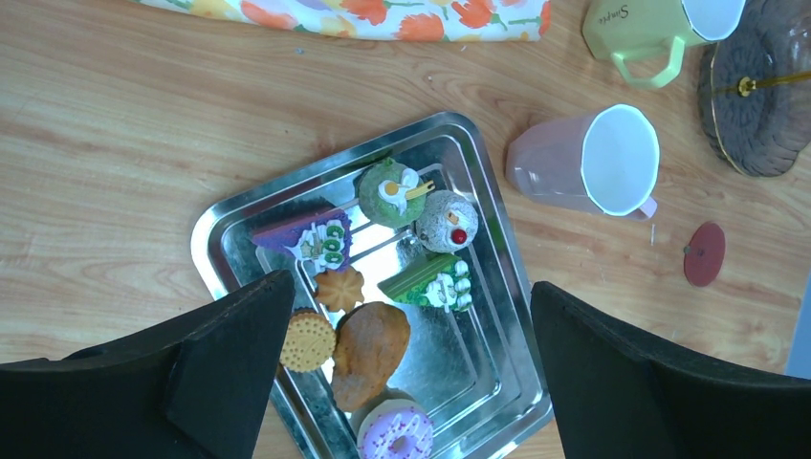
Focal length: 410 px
**Question:** is the donut seen at (395, 432) on the gripper's right side
Reply YES or NO.
**Answer:** NO

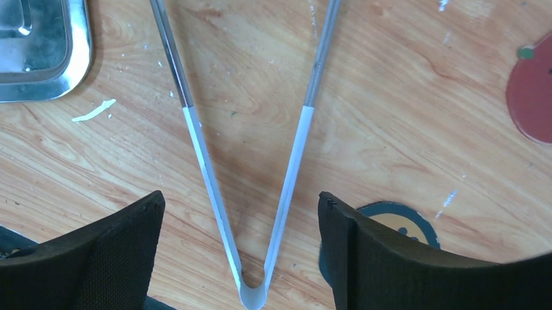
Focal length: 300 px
**Question:** is the metal tray seen at (25, 31) on the gripper's right side
Reply YES or NO.
**Answer:** NO

